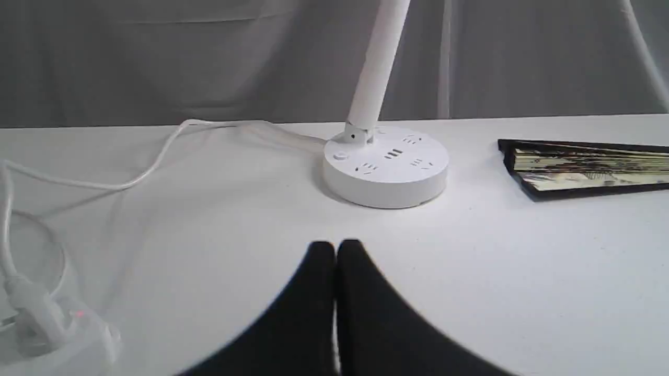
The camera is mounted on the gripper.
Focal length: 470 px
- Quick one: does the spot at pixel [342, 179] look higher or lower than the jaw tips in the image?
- Higher
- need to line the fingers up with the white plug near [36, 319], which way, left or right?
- Left
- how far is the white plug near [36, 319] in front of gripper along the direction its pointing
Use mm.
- 137 mm
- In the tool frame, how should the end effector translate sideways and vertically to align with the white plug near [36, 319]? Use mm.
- Left by 180 mm, down by 121 mm
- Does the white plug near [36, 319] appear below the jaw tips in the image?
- Yes
